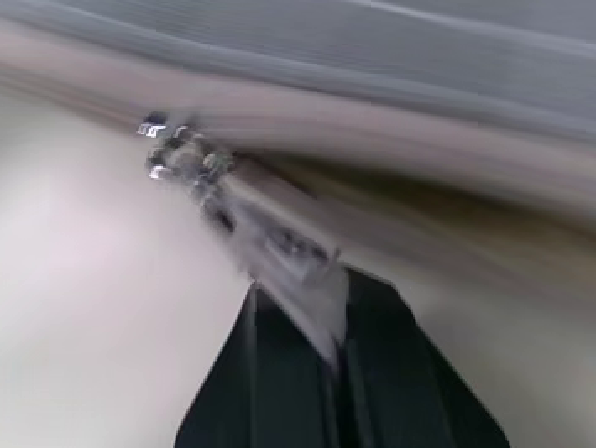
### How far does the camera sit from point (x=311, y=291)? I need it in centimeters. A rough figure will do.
About 7 cm.

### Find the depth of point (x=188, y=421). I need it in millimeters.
About 64 mm.

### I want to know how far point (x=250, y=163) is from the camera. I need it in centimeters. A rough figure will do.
About 8 cm.

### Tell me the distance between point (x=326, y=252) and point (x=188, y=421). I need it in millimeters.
About 25 mm.

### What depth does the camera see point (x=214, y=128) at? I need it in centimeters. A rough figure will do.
About 8 cm.

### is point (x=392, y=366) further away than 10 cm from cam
No.

